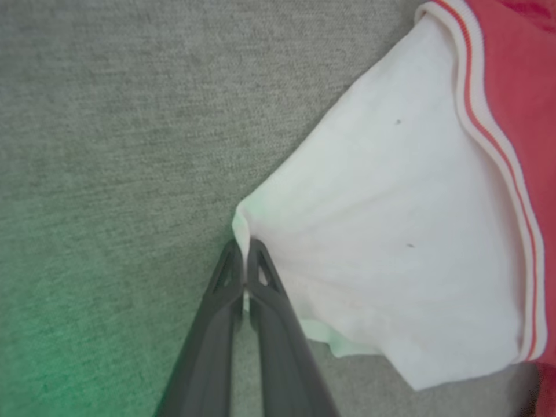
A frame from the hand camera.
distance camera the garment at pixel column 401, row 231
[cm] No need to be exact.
12cm, roughly.

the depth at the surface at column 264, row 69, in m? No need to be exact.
Approximately 0.09m.

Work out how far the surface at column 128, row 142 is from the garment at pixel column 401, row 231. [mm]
Best guess: 105mm.

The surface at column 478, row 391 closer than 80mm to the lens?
Nope

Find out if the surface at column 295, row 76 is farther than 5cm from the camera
Yep

